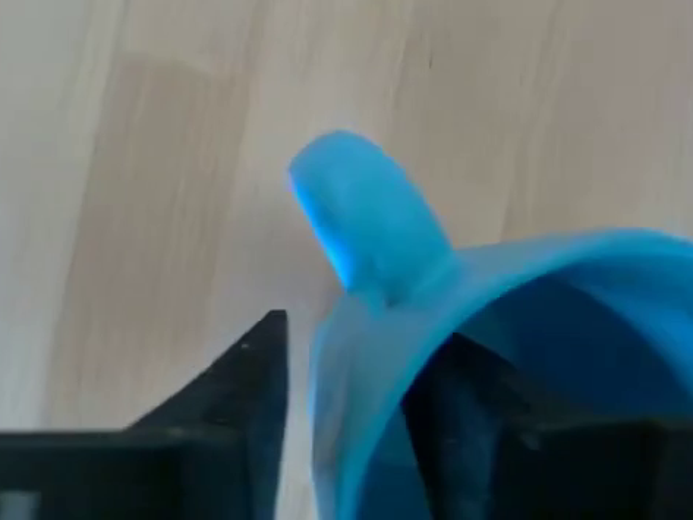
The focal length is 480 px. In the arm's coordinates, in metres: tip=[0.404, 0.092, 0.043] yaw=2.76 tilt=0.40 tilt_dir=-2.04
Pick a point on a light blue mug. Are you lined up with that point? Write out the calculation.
Light blue mug: pixel (616, 309)
Going straight down, the gripper lands at: (314, 319)
Offset right in the image ≈ 0.063 m
Offset up in the image ≈ 0.007 m
Image right, in the arm's axes = (cos(yaw), sin(yaw)) = (cos(2.76), sin(2.76)) = (-0.928, 0.372)
Image up, in the arm's axes = (-sin(yaw), cos(yaw)) = (-0.372, -0.928)
Move = offset right * image right + offset up * image up = 0.063 * (-0.928, 0.372) + 0.007 * (-0.372, -0.928) = (-0.061, 0.017) m
Goal = tip + move = (0.404, 0.092) + (-0.061, 0.017) = (0.343, 0.109) m
Length of the move = sqrt((-0.061)^2 + 0.017^2) = 0.063 m
Lined up (within 0.02 m)? 0.063 >= 0.02, so no
